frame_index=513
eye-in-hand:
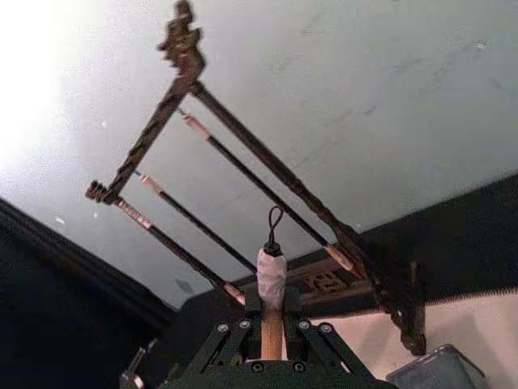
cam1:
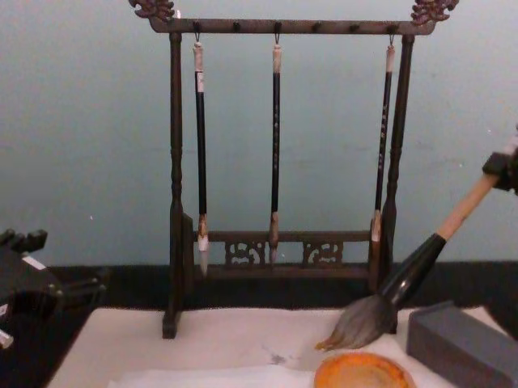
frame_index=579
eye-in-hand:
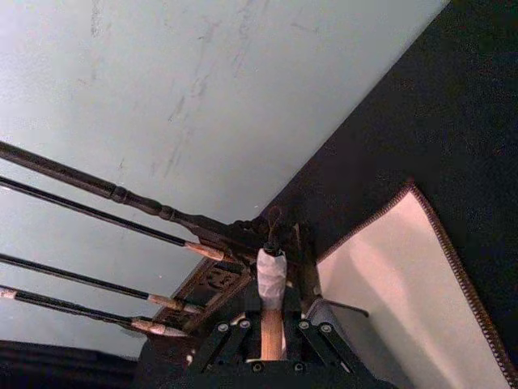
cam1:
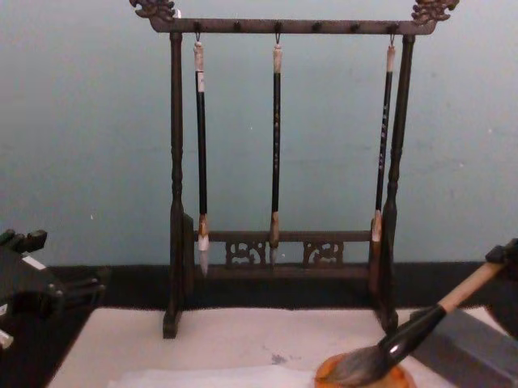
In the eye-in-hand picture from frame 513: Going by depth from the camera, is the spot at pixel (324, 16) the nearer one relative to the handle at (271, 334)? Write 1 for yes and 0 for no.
0

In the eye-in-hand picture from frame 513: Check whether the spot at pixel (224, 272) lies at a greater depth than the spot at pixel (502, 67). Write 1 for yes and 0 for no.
1

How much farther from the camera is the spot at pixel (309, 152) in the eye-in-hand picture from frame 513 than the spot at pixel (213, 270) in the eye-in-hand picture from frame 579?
5.1 in.

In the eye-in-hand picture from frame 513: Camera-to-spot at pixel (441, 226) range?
15.8 in.

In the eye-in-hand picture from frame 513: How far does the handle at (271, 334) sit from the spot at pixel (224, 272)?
26.4 in.

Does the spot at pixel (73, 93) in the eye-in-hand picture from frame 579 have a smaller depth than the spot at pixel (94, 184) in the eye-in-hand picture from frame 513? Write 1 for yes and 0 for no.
1

